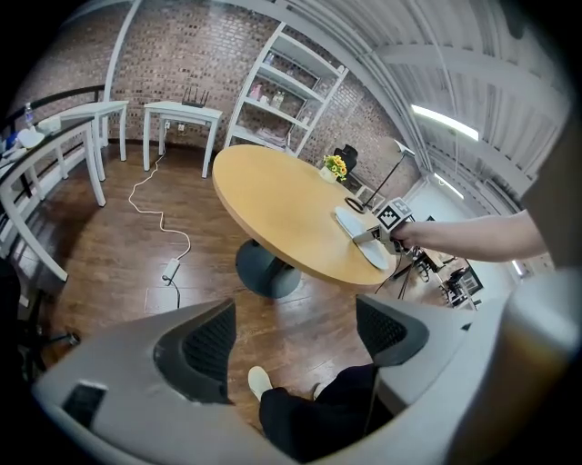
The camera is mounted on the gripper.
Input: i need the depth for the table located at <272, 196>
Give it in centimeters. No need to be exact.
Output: The depth is 41 cm.
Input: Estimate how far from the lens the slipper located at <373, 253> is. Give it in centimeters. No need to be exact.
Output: I'd say 46 cm.
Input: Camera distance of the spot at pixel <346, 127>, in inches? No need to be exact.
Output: 90 in.
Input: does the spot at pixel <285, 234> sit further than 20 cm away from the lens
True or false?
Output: True.
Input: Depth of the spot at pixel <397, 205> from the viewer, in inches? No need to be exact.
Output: It's 13 in away.
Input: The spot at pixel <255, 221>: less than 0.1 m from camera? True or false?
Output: False.
